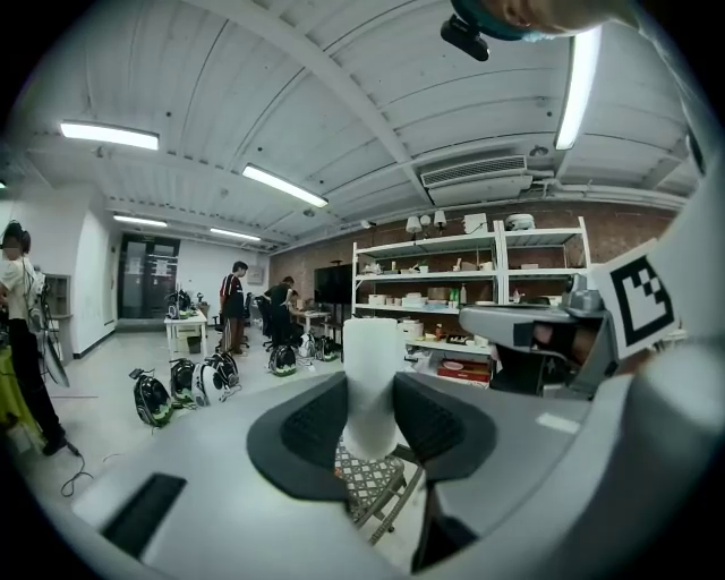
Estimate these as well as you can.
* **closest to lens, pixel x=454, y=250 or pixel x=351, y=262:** pixel x=454, y=250
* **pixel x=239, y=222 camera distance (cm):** 357
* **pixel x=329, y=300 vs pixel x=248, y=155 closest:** pixel x=248, y=155
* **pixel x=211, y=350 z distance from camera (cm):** 260
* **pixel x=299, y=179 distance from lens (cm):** 228
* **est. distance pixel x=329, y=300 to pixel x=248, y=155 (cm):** 266
